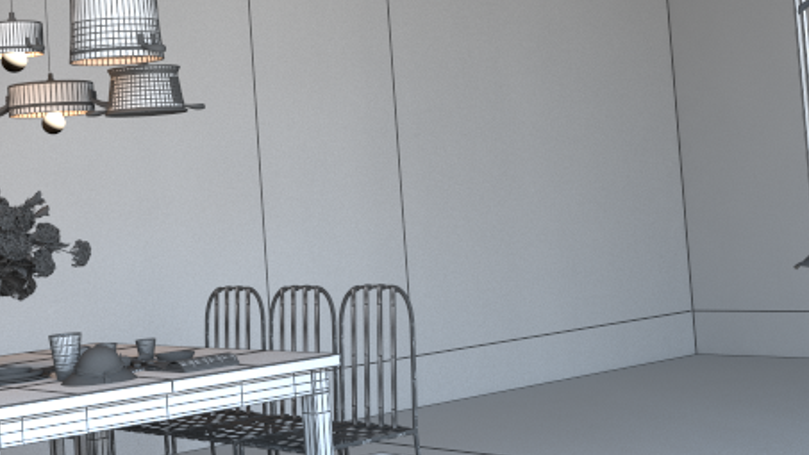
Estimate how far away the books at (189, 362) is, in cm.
516.3
